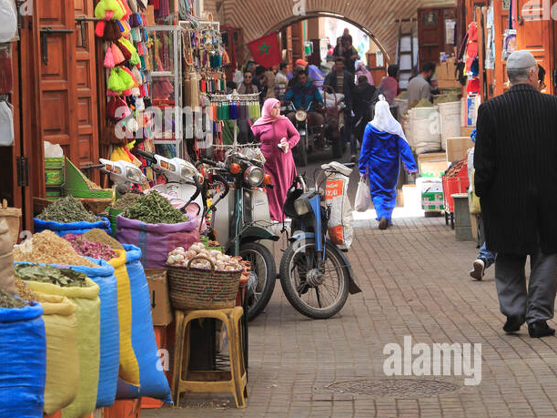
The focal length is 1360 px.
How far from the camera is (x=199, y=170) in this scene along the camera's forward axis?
438 inches

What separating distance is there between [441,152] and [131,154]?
8.47 metres

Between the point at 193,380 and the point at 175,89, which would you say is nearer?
the point at 193,380

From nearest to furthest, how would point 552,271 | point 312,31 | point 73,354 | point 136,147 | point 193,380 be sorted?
point 73,354 < point 193,380 < point 552,271 < point 136,147 < point 312,31

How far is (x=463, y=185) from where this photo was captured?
645 inches

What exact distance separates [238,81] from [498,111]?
55.2 feet

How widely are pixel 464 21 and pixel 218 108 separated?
839 centimetres

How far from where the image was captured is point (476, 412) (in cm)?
736

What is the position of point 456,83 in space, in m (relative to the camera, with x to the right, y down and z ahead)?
(3.42, -2.43, 26.52)

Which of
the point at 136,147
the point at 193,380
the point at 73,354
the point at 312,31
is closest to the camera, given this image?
the point at 73,354

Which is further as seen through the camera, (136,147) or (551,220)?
(136,147)

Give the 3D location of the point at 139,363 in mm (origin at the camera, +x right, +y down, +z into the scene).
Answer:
(-679, 758, 6646)

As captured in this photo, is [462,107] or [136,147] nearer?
[136,147]

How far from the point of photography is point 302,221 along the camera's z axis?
10655 millimetres

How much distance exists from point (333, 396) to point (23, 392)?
129 inches

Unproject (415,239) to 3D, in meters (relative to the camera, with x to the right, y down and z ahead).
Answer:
(1.62, 0.35, 16.39)

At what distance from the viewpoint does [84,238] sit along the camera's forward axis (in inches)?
278

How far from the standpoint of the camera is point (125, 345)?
636 cm

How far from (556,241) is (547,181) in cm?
42

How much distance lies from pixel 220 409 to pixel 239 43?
74.7 ft

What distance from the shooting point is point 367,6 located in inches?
1165

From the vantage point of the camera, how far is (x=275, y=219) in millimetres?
12692

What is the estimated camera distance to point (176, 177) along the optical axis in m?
10.7
